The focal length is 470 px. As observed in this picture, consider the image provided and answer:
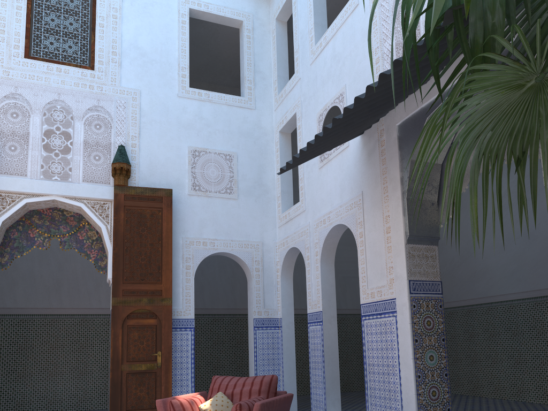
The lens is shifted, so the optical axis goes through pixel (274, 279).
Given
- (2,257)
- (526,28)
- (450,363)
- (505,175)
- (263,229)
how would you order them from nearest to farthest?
(526,28) → (2,257) → (263,229) → (505,175) → (450,363)

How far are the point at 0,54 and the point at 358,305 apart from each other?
6174 millimetres

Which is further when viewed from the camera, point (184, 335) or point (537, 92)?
point (184, 335)

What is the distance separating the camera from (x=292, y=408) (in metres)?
5.05

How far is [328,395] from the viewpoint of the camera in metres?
4.18

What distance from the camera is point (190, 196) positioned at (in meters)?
5.05

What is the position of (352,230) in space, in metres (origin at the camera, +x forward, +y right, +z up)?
(3.81, 0.64, 0.40)

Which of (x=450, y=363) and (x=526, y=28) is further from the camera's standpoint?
(x=450, y=363)

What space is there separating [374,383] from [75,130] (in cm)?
375

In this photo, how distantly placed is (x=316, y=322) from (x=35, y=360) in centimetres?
415

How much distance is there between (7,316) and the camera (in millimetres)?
6256

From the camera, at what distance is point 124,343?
14.8ft

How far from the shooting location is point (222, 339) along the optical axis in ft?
23.9

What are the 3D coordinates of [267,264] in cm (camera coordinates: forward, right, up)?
(527, -7, 17)

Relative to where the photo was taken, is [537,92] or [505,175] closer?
[537,92]

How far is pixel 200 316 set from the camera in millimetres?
7219

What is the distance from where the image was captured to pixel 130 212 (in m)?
4.70

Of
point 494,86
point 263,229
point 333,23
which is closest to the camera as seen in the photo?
point 494,86

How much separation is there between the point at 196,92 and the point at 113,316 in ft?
8.66

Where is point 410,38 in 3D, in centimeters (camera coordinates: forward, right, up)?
(187, 54, 96)

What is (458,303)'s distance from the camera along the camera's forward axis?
7150 mm

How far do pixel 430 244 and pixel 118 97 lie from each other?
359 cm

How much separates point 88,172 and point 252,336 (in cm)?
238
